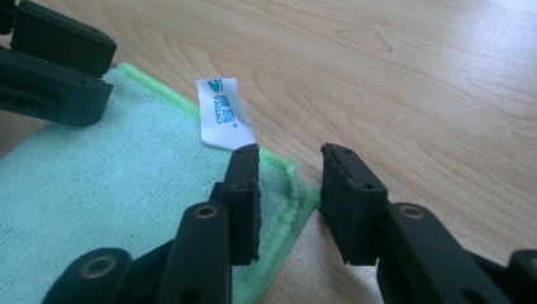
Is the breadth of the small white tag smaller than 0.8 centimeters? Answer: no
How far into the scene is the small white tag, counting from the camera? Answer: 10.9 centimeters
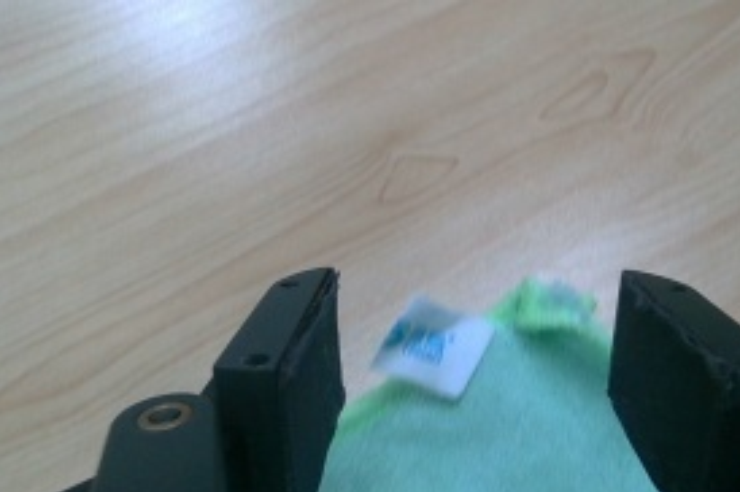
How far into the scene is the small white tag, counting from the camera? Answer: 16.7 centimeters
